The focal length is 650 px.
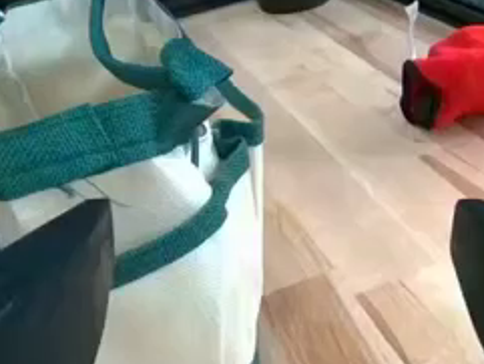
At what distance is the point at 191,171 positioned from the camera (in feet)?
0.70

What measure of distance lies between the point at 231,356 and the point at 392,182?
18.1 centimetres

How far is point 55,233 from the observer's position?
0.09m

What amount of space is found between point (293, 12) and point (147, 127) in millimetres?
506

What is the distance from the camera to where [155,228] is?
0.21 meters

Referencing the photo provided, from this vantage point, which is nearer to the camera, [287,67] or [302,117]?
[302,117]

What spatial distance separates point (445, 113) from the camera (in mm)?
415

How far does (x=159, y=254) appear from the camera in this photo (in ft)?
0.68

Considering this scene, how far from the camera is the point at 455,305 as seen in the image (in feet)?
0.98

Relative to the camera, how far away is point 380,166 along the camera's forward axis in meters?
0.40

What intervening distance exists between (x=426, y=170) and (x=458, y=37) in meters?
0.09

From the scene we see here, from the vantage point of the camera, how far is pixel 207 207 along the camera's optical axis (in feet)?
0.70

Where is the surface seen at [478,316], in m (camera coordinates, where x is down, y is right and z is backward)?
(0.020, 0.035, -0.100)

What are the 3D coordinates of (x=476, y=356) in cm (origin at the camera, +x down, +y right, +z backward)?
(7.1, 9.6, -27.6)

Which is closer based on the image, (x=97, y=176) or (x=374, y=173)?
(x=97, y=176)

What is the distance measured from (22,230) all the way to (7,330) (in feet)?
0.45

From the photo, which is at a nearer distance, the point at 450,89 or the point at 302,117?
the point at 450,89
